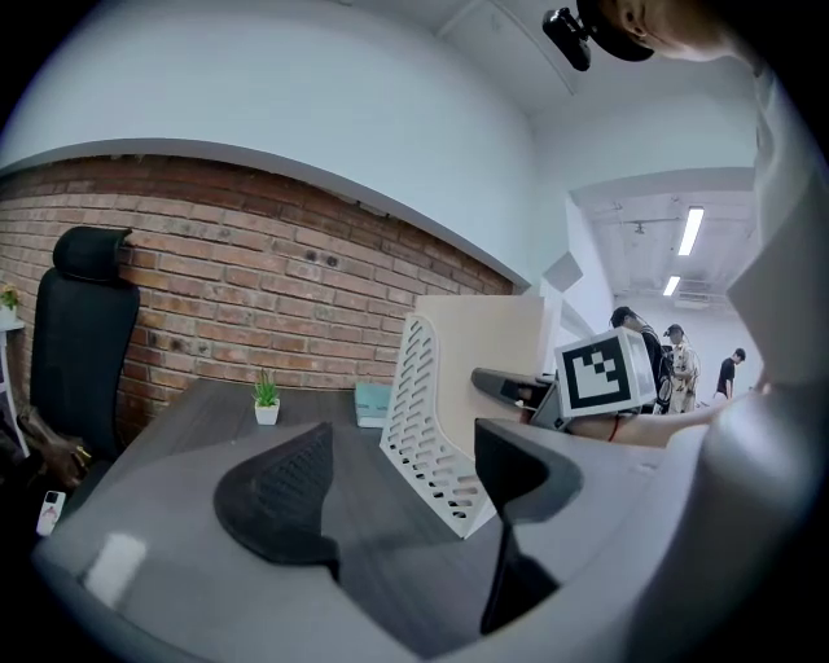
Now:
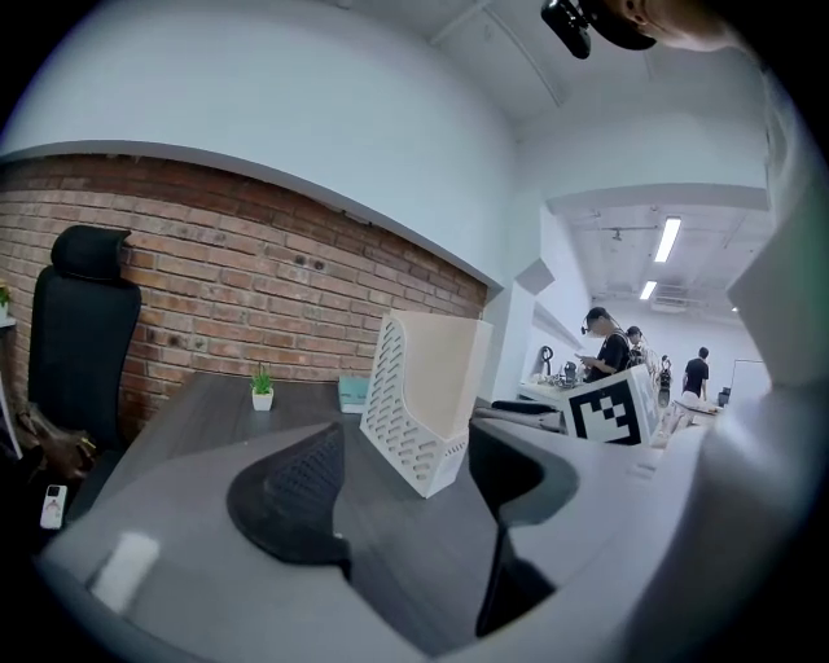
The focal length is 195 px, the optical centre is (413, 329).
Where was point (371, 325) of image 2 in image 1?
[390, 327]
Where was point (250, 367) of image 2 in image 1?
[258, 373]
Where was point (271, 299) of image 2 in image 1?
[279, 299]
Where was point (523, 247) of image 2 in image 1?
[550, 241]
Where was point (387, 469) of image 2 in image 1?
[414, 501]
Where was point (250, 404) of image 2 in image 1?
[253, 416]
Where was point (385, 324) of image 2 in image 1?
[409, 324]
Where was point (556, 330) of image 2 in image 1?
[582, 331]
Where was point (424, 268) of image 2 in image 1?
[446, 264]
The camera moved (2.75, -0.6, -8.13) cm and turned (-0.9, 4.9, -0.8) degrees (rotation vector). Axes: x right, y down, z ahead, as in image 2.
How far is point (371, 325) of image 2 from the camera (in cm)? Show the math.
Match in image 1: (390, 327)
Lens distortion: small
Without the rotation = (390, 327) rotated by (0.9, -4.9, 0.8) degrees = (373, 323)
Disparity in x = 373 − 371 = 2 px, too small to triangulate
Estimated depth ≈ 81.7 cm
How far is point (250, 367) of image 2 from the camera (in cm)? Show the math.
Match in image 1: (258, 373)
Lens distortion: too large to triangulate
Estimated depth ≈ 55.2 cm
